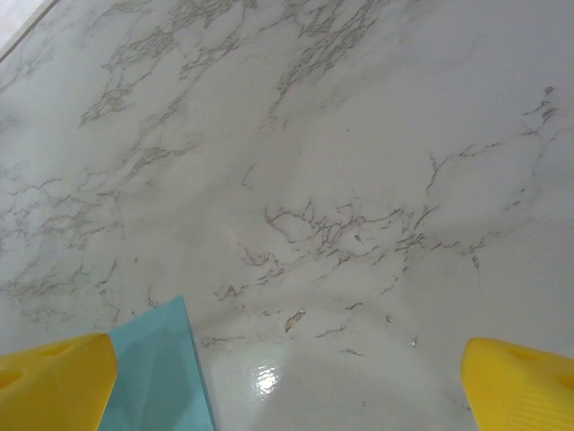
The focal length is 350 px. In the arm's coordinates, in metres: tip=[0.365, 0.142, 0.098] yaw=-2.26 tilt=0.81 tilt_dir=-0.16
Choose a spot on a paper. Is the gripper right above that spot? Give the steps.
Paper: at (158, 395)
Spot straight below the gripper: (373, 333)
Offset right in the image ~ -0.135 m
Offset up in the image ~ -0.042 m
Image right, in the arm's axes = (cos(yaw), sin(yaw)) = (cos(-2.26), sin(-2.26)) = (-0.636, -0.772)
Image up, in the arm's axes = (-sin(yaw), cos(yaw)) = (0.772, -0.636)
Move = offset right * image right + offset up * image up = -0.135 * (-0.636, -0.772) + (-0.042) * (0.772, -0.636) = (0.053, 0.131) m
Target = tip + move = (0.365, 0.142) + (0.053, 0.131) = (0.418, 0.273) m
Distance to move = sqrt(0.053**2 + 0.131**2) = 0.141 m
Lined up (within 0.02 m)? 0.141 >= 0.02, so no
